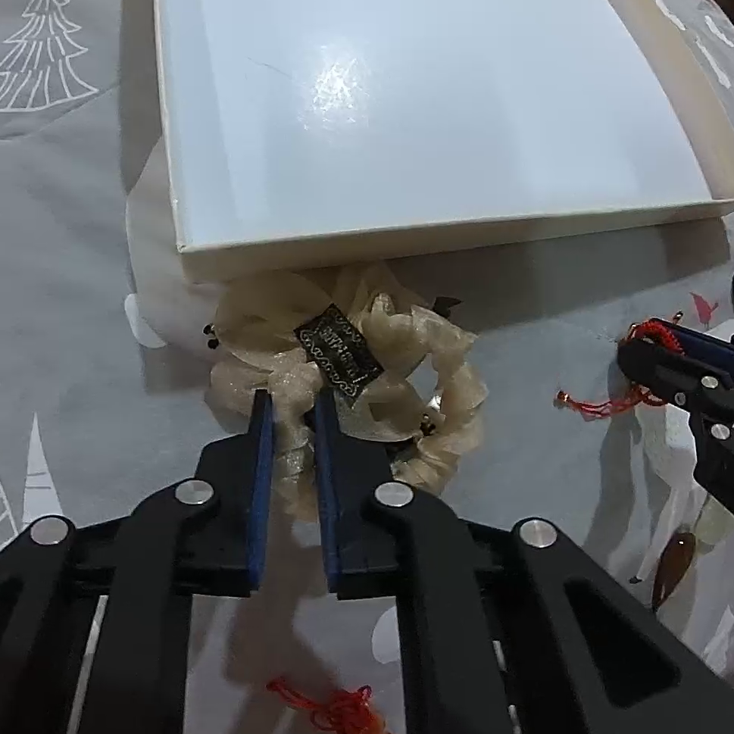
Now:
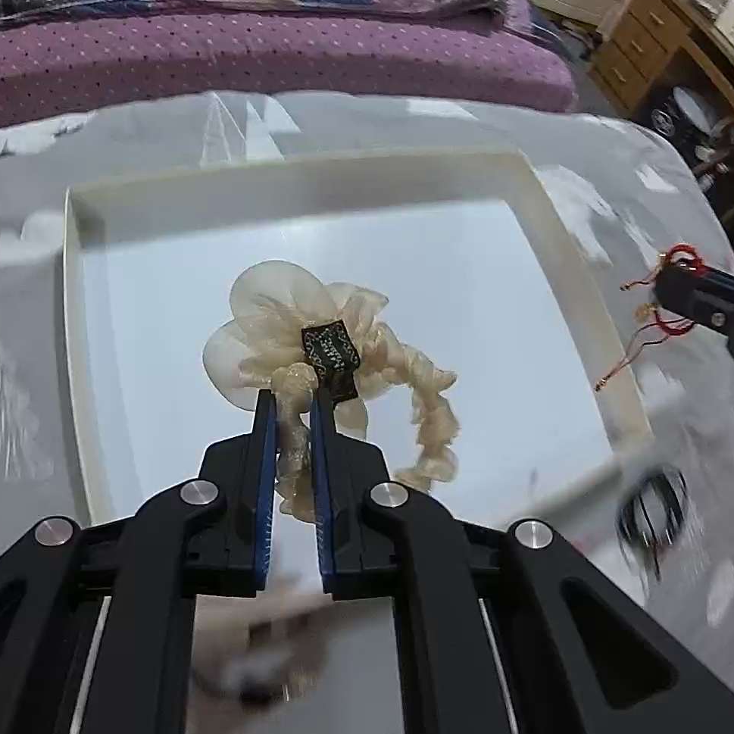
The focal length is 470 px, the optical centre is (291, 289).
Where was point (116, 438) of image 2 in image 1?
[190, 55]
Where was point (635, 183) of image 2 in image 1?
[703, 25]
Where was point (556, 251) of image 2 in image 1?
[642, 17]
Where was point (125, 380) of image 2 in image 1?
[208, 5]
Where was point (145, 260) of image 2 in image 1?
out of view
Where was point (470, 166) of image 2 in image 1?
out of view
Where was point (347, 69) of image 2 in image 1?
out of view
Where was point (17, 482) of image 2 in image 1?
[42, 113]
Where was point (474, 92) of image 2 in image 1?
out of view
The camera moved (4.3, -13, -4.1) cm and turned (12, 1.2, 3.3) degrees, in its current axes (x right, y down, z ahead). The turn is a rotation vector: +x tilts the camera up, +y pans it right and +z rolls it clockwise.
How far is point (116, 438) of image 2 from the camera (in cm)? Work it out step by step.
Same point in image 1: (190, 55)
Lens distortion: too large to triangulate
Estimated depth ≈ 22.1 cm
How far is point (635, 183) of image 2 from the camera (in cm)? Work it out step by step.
Same point in image 1: (703, 25)
Lens distortion: too large to triangulate
Estimated depth ≈ 39.0 cm
